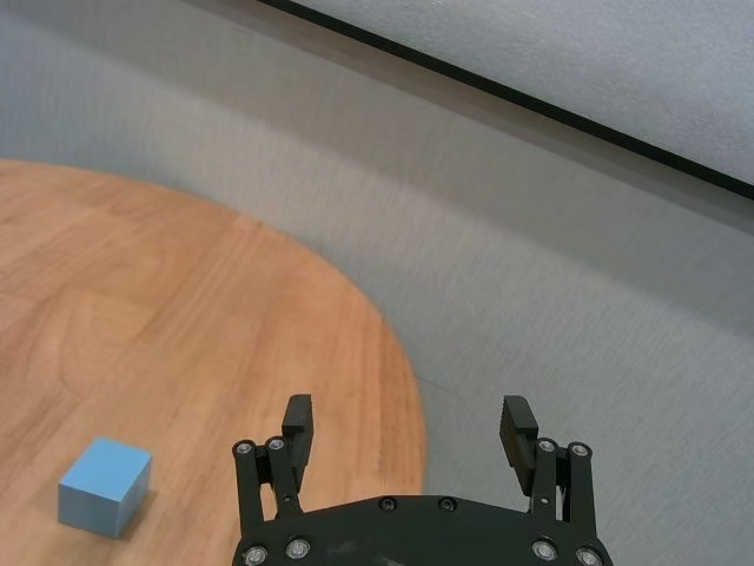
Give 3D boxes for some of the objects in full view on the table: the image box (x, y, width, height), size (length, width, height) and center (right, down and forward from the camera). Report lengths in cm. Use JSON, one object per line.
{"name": "blue cube", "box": [58, 437, 94, 101], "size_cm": [3.2, 2.8, 3.1], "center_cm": [-13.2, 10.2, 22.6]}

